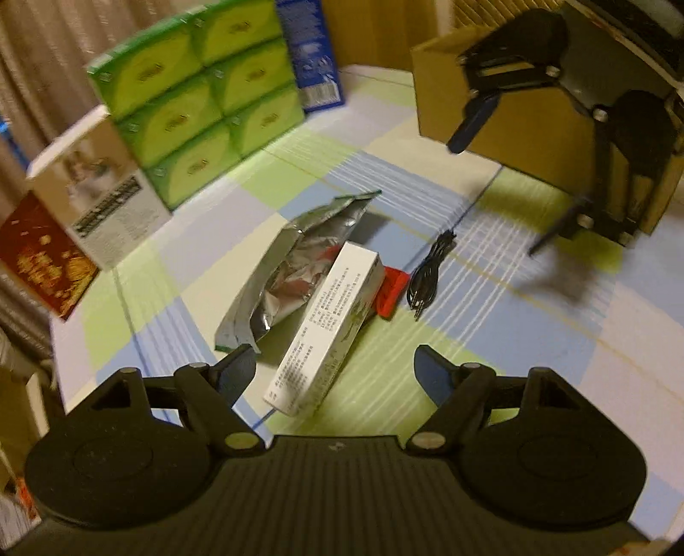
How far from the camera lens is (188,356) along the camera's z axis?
26.7cm

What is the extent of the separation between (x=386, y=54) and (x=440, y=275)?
29.40 inches

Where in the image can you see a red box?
(38, 257)

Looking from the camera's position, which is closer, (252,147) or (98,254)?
(98,254)

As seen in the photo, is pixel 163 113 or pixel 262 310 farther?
pixel 163 113

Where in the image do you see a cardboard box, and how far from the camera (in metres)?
(531, 132), 0.278 metres

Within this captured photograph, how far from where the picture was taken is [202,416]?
6.6 cm

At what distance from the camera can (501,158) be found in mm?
336

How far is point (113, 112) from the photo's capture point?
0.902ft

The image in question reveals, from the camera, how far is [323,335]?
0.203 m

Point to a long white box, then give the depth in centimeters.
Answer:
(328,325), 20.5 centimeters

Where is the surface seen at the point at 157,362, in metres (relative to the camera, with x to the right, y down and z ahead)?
(-0.175, 0.089, 0.269)

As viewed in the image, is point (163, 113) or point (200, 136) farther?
point (200, 136)

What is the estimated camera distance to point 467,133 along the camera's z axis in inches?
7.94

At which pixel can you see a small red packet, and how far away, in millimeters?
(391, 291), 255 millimeters

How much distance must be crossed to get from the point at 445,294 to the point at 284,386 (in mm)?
149

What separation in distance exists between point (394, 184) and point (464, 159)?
3.96 inches

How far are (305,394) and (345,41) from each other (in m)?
0.740

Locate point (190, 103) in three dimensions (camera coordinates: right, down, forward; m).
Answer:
(-0.191, -0.220, 0.345)

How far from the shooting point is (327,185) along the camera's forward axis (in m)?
0.373

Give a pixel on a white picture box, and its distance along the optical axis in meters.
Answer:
[93,193], 0.306 meters

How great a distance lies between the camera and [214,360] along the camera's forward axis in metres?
0.260

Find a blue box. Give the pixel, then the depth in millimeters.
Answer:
(311, 56), 428 millimeters
